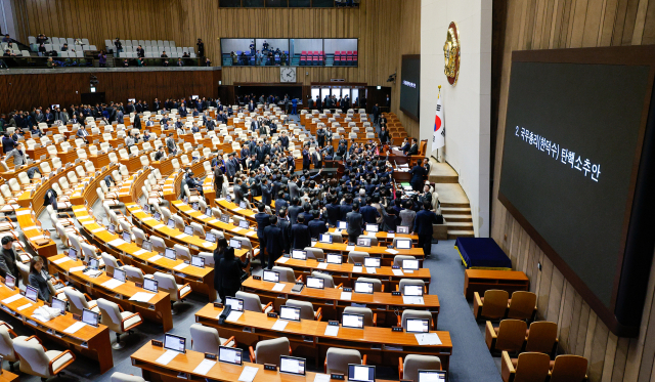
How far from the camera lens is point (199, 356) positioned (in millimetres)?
5734

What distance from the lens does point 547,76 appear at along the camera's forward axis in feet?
22.8

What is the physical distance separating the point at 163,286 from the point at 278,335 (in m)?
2.66

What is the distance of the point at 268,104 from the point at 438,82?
16.3 metres

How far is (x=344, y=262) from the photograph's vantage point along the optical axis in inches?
364

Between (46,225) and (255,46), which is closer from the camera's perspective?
(46,225)

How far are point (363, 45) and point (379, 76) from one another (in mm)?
2310

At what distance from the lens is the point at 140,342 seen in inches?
286

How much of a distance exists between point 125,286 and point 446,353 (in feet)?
17.8

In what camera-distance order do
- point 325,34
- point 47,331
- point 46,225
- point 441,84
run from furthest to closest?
1. point 325,34
2. point 441,84
3. point 46,225
4. point 47,331

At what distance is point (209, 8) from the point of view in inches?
1174

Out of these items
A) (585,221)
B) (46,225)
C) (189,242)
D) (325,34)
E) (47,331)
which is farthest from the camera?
(325,34)

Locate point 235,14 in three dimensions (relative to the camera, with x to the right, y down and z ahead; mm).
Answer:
(-6117, -11756, 29781)

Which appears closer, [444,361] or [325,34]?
[444,361]

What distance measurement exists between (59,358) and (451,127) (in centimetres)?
1188

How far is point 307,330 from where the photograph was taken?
625 centimetres

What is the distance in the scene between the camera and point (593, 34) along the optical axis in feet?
19.4

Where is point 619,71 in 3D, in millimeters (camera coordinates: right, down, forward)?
(3222, -1321, 4918)

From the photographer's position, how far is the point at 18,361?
6.19 meters

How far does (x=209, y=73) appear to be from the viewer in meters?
29.9

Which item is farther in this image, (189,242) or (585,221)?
(189,242)

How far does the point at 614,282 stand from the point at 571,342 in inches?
76.9

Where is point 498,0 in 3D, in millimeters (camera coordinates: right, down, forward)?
(3934, -4369, 10234)
